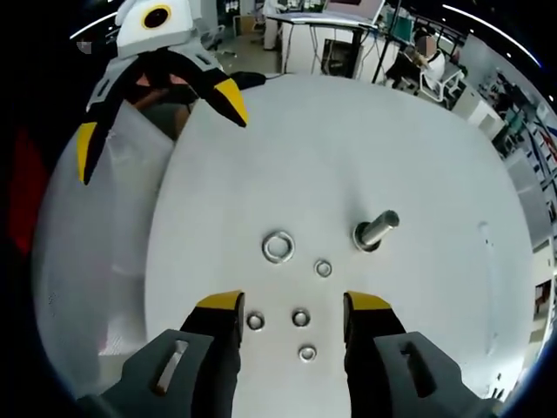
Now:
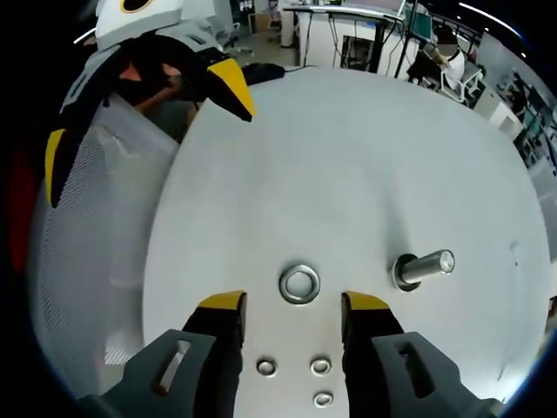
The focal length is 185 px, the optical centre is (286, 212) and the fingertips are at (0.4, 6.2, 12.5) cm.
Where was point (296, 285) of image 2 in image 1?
[276, 247]
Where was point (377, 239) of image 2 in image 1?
[341, 212]
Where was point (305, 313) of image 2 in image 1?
[284, 271]
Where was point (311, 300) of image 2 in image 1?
[288, 259]
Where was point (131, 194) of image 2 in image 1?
[134, 187]
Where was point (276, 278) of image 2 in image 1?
[259, 242]
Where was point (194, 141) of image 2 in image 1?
[188, 140]
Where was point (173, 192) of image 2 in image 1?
[171, 186]
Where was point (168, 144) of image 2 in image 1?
[165, 143]
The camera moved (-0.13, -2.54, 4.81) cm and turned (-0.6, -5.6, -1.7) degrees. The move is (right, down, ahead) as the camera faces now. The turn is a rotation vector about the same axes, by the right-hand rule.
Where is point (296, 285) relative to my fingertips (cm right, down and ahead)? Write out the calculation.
Match in image 1: (276, 247)
Lens distortion: too large to triangulate
Depth ≈ 14.8 cm
Right of the camera ≈ 0.9 cm
Down from the camera ≈ 6.2 cm
From the fingertips = (right, down, depth) − fingertips = (0.9, 6.2, 14.8) − (0.4, 6.2, 12.5) = (0.5, 0.0, 2.3) cm
Would closing now pinch that exact spot? no
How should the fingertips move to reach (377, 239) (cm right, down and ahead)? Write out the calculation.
Match in image 1: (341, 212)
Lens distortion: too large to triangulate
Depth ≈ 16.1 cm
Right of the camera ≈ 8.7 cm
Down from the camera ≈ 2.5 cm
From the fingertips = (right, down, depth) − fingertips = (8.7, 2.5, 16.1) − (0.4, 6.2, 12.5) = (8.3, -3.7, 3.6) cm
Would closing now pinch that exact spot? no
